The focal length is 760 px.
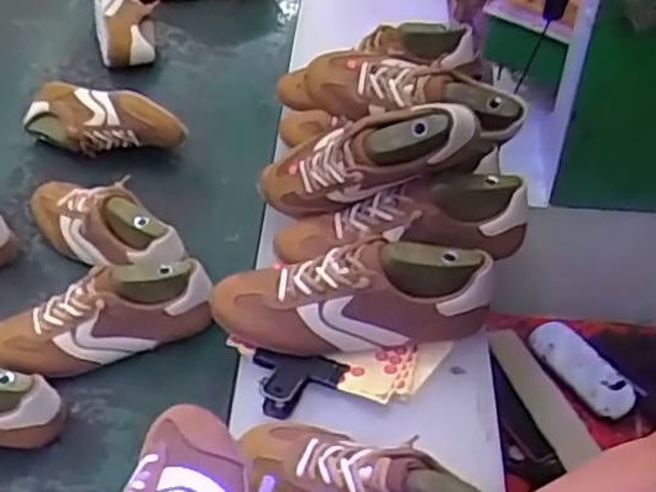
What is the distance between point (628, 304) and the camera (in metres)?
1.088

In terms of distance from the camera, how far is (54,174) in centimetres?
108.7

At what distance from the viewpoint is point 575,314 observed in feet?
3.621

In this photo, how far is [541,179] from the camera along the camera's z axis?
1.102m

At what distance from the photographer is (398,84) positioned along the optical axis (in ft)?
2.709

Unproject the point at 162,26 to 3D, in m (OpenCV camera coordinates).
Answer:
(-0.289, -0.383, 1.316)

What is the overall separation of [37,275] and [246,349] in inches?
14.14

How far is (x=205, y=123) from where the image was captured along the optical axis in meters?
1.084

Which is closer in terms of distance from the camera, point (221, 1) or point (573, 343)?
point (573, 343)

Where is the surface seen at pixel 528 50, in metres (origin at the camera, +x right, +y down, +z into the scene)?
(0.290, -0.284, 1.110)

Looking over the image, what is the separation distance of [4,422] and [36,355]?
0.312 ft

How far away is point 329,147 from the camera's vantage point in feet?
2.596

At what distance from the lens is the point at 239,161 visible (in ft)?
3.595

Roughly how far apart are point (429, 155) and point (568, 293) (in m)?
0.424

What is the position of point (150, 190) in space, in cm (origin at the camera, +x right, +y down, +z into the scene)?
(-25.2, -7.8, 106.9)

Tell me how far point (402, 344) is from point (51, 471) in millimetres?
372

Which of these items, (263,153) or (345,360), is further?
(263,153)

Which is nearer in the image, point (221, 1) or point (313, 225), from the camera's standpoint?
point (313, 225)

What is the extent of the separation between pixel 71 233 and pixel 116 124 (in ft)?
0.617

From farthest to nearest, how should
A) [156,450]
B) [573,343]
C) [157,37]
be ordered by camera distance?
[157,37] > [573,343] > [156,450]

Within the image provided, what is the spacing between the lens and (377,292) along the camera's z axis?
0.709 metres

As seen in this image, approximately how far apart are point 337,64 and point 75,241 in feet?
1.257

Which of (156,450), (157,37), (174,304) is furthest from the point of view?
(157,37)
